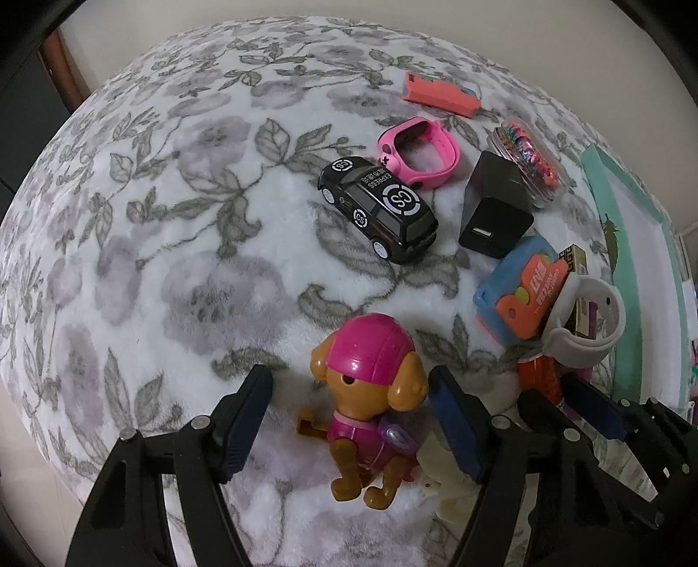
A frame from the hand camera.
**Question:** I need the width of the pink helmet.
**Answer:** About 0.026 metres.

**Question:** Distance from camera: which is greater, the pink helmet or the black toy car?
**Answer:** The black toy car.

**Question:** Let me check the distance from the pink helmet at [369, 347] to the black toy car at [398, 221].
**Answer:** About 0.060 metres.

